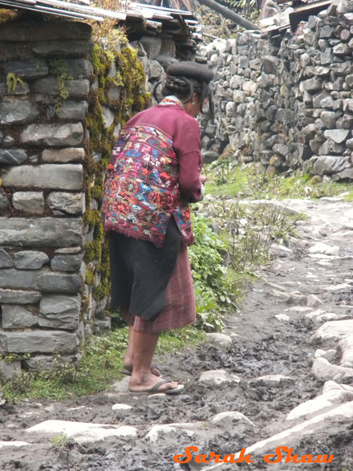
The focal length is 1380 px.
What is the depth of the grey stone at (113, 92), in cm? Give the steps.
Endpoints: (113, 85), (113, 100)
Physical size ≈ 10.1 cm
Size in the image = 100 - 85 = 15 px
Distance = focal length * physical size / size in the image = 1380 * 10.1 / 15 = 929.2 cm
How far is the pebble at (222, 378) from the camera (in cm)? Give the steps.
Endpoints: (198, 381), (240, 378)
Physical size ≈ 25.7 cm
Size in the image = sqrt((240 - 198)^2 + (381 - 378)^2) = 42 px
Distance = focal length * physical size / size in the image = 1380 * 25.7 / 42 = 844.4 cm
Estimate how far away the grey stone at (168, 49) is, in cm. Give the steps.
Endpoints: (167, 37), (167, 57)
Physical size ≈ 17.7 cm
Size in the image = 57 - 37 = 20 px
Distance = focal length * physical size / size in the image = 1380 * 17.7 / 20 = 1221.3 cm
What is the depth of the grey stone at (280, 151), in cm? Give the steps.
Endpoints: (273, 146), (288, 152)
Physical size ≈ 34.5 cm
Size in the image = sqrt((288 - 273)^2 + (152 - 146)^2) = 16 px
Distance = focal length * physical size / size in the image = 1380 * 34.5 / 16 = 2975.6 cm
